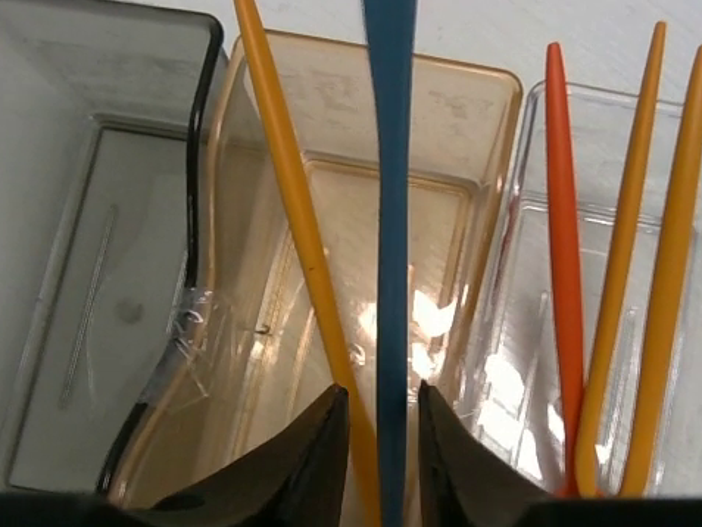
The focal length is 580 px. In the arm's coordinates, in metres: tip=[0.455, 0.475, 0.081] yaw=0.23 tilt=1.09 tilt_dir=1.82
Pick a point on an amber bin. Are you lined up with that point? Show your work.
Amber bin: at (456, 134)
Where the gripper would land if lowered vertically: (393, 415)
Error right in the image ≈ 0.021 m
Error up in the image ≈ 0.085 m
Image right, in the arm's axes = (cos(yaw), sin(yaw)) = (cos(0.23), sin(0.23)) = (0.974, 0.228)
Image up, in the arm's axes = (-sin(yaw), cos(yaw)) = (-0.228, 0.974)
Move = error right × image right + error up × image up = 0.021 × (0.974, 0.228) + 0.085 × (-0.228, 0.974) = (0.001, 0.088) m
Target = tip + move = (0.455, 0.475) + (0.001, 0.088) = (0.456, 0.563) m
Length of the move = √(0.001² + 0.088²) = 0.088 m
Lined up (within 0.02 m)? 0.088 ≥ 0.02, so no
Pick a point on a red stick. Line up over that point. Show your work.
Red stick: at (565, 240)
Where the gripper would land if lowered vertically: (393, 415)
Error right in the image ≈ 0.051 m
Error up in the image ≈ 0.046 m
Image right, in the arm's axes = (cos(yaw), sin(yaw)) = (cos(0.23), sin(0.23)) = (0.974, 0.228)
Image up, in the arm's axes = (-sin(yaw), cos(yaw)) = (-0.228, 0.974)
Move = error right × image right + error up × image up = 0.051 × (0.974, 0.228) + 0.046 × (-0.228, 0.974) = (0.039, 0.056) m
Target = tip + move = (0.455, 0.475) + (0.039, 0.056) = (0.494, 0.531) m
Length of the move = √(0.039² + 0.056²) = 0.068 m
Already lined up (within 0.02 m)? 0.068 ≥ 0.02, so no
